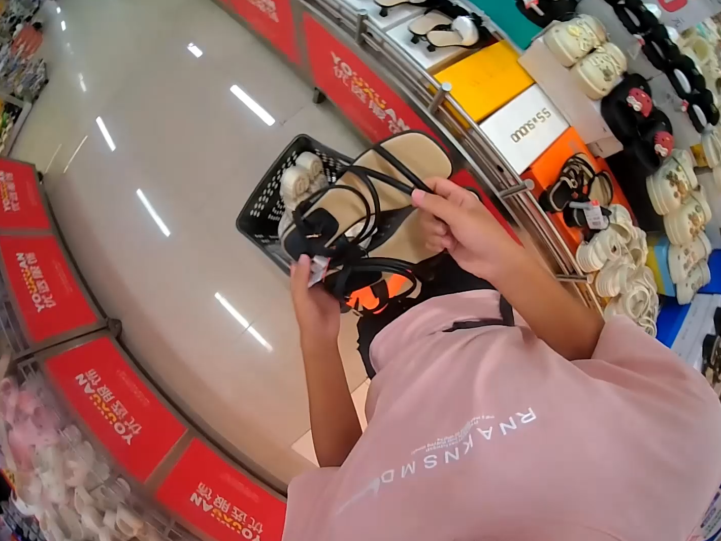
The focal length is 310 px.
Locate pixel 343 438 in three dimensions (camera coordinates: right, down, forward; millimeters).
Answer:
(-30, 257, 430)

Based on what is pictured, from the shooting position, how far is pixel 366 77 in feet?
2.755

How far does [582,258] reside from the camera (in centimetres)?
63.7

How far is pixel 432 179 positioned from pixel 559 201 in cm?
45.1

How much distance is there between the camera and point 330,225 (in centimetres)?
38.4

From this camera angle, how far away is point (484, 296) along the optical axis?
1.838 feet

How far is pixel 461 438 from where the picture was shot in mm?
222

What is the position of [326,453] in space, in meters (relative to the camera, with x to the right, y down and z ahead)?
(-0.057, 0.284, 0.426)

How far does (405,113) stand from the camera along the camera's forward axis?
2.713ft

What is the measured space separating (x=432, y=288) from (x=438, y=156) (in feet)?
1.844

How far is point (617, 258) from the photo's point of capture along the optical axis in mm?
577

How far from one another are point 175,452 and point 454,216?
158.2cm

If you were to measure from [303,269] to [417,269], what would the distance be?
547 millimetres

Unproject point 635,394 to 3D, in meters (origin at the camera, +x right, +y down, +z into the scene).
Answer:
(0.204, 0.097, 0.152)

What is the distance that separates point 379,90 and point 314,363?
2.627ft

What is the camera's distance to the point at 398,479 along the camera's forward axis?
21.8 centimetres

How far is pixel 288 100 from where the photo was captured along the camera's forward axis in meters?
1.596
